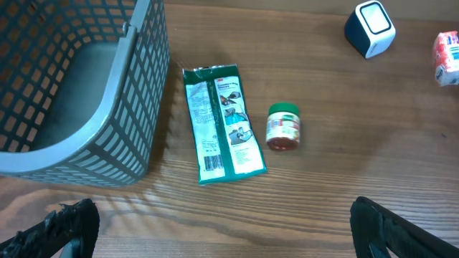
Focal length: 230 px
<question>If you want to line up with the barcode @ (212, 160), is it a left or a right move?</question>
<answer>left</answer>
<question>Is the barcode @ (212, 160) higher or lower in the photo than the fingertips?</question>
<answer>higher</answer>
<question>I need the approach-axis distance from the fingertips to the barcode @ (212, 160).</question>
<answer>roughly 32.5 cm</answer>
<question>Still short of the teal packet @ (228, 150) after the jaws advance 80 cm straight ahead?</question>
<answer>no</answer>
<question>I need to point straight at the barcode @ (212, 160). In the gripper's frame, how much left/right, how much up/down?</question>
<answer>3.5 cm left, 19.3 cm down</answer>
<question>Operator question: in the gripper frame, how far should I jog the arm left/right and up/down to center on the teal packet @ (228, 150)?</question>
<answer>0.4 cm left, 18.0 cm down</answer>
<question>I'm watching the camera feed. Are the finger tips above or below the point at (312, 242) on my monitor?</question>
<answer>above</answer>
